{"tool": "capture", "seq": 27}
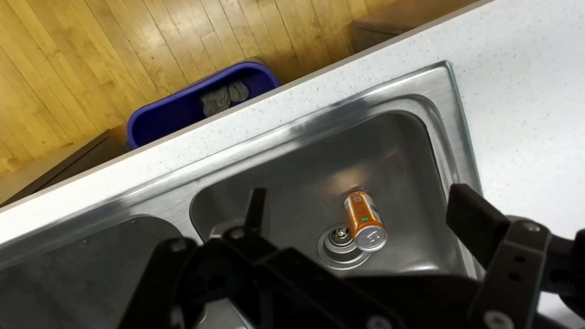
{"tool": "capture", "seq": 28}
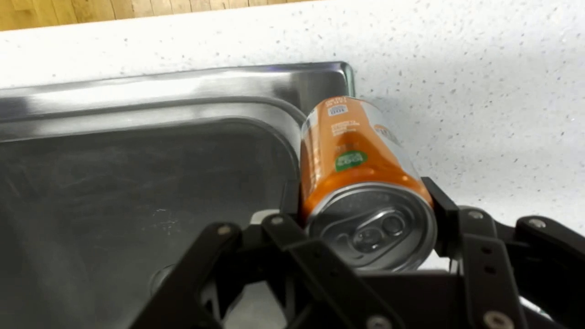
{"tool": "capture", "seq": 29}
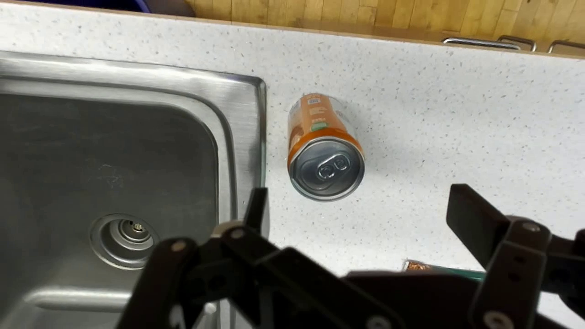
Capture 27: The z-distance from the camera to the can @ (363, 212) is 57 centimeters.
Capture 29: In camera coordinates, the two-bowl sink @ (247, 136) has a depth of 34 centimeters.
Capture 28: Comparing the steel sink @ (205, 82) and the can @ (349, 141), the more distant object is the steel sink.
